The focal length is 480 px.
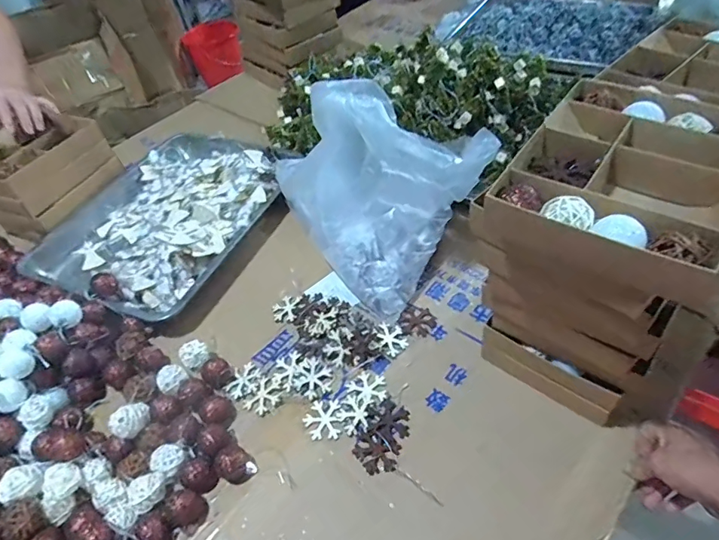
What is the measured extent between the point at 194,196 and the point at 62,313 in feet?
0.933

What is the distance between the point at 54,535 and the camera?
0.501 meters

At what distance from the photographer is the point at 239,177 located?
2.815ft

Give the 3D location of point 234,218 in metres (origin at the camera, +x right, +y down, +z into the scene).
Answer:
(-0.211, -0.087, 0.808)

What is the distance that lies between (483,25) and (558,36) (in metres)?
0.177

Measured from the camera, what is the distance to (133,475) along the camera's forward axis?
0.542 m

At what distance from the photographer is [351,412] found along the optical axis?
1.973 feet

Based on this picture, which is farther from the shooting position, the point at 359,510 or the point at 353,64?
the point at 353,64

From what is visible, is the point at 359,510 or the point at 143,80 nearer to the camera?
the point at 359,510

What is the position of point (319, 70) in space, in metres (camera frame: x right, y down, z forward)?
(-0.090, -0.445, 1.067)

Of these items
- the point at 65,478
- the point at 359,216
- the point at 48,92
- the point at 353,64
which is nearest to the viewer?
the point at 65,478

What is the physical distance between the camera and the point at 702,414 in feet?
3.904

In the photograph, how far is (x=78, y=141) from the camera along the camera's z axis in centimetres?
83.2

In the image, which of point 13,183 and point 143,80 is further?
point 143,80

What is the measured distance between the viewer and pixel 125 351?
25.63 inches

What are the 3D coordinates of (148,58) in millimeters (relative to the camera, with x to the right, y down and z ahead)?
(-996, -996, 2250)

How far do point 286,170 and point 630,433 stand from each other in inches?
23.71

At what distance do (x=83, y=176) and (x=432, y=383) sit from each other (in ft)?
2.298

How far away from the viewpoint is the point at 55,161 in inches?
31.64

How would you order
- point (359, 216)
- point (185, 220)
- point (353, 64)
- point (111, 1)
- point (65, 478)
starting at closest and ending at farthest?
point (65, 478), point (359, 216), point (185, 220), point (353, 64), point (111, 1)

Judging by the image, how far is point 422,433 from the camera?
0.581 metres

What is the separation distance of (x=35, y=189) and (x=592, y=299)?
829mm

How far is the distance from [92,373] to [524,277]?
563mm
